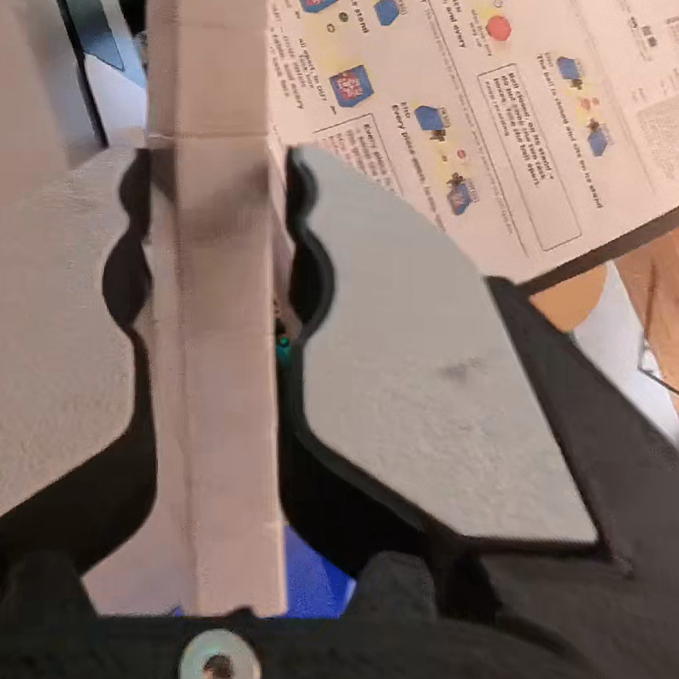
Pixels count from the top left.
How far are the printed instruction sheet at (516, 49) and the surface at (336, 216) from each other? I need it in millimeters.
approximately 432 millimeters
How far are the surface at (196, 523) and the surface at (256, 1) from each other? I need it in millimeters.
approximately 103 millimeters
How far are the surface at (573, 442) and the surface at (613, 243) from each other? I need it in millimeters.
approximately 473 millimeters
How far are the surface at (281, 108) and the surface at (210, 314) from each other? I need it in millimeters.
approximately 294 millimeters
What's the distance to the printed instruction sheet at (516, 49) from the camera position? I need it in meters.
approximately 0.476 meters
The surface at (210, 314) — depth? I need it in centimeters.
approximately 13.3 centimeters
